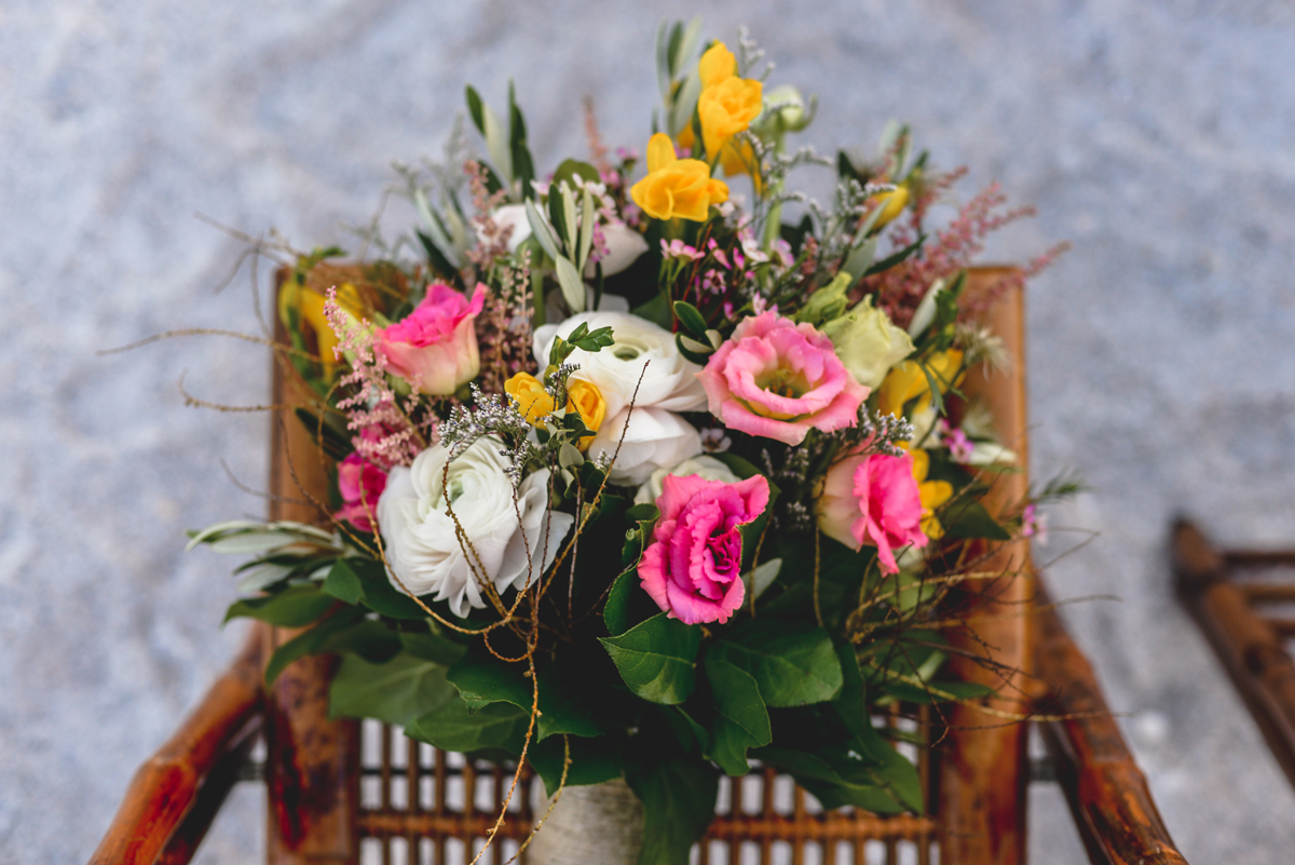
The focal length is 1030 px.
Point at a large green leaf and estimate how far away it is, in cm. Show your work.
Position in the image: (784, 661)
Opposite edges: (724, 637), (841, 683)
Span in pixels = √((841 − 724)² + (683 − 637)²) = 126 px
True span ≈ 5.1 cm
Distance from the camera = focal length × true span ÷ span in pixels = 1030 × 5.1 ÷ 126 = 41.7 cm
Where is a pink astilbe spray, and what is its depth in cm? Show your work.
Position in the image: (371, 396)
Opposite edges: (329, 288), (401, 465)
Span in pixels = √((401 − 329)² + (465 − 288)²) = 191 px
True span ≈ 7.8 cm
Distance from the camera = focal length × true span ÷ span in pixels = 1030 × 7.8 ÷ 191 = 42.1 cm
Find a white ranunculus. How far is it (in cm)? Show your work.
Position in the image: (479, 521)
Opposite edges: (378, 518), (564, 534)
Span in pixels = √((564 − 378)² + (534 − 518)²) = 187 px
True span ≈ 7.4 cm
Distance from the camera = focal length × true span ÷ span in pixels = 1030 × 7.4 ÷ 187 = 40.8 cm
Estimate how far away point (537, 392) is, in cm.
39.4
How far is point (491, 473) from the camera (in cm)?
40.3
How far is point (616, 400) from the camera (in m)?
0.401
